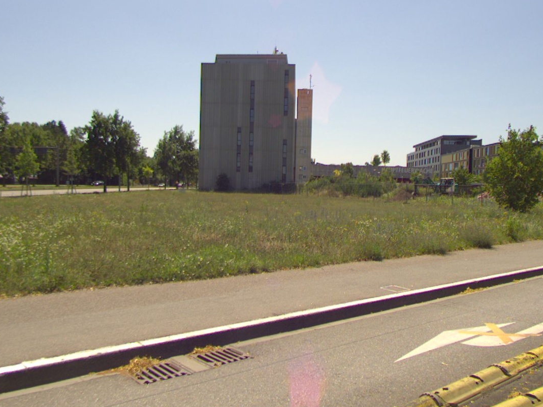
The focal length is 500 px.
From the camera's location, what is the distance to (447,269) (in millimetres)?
9306

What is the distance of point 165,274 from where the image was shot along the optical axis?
742cm

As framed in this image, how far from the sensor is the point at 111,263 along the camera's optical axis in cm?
753

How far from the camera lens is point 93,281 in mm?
6907

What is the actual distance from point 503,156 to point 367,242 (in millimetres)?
23123

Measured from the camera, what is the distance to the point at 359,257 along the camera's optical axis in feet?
32.8

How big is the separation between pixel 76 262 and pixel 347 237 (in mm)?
5656

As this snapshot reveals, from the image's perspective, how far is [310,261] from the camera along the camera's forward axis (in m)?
9.19

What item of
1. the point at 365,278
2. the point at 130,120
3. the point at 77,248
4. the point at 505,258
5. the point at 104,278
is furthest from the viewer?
the point at 130,120

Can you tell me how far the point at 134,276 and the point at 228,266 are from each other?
1.57 meters

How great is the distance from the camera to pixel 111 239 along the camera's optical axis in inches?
423

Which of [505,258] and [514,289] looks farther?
[505,258]

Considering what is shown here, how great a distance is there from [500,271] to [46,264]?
768 cm

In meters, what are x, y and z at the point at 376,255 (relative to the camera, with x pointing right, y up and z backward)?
(2.13, -1.01, -10.22)

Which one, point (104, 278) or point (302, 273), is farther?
point (302, 273)

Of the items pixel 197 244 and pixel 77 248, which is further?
pixel 197 244

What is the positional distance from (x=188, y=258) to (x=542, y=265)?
283 inches

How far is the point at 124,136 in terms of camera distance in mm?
65051

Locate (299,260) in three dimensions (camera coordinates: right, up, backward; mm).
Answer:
(502, -982, -9020)

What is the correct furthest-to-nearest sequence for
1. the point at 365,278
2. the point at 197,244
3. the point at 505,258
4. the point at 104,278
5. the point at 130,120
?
1. the point at 130,120
2. the point at 505,258
3. the point at 197,244
4. the point at 365,278
5. the point at 104,278

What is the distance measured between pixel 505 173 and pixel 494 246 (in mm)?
20644

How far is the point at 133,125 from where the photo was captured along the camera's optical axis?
7638cm

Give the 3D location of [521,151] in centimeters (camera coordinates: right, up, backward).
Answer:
(1492, 296, -3008)
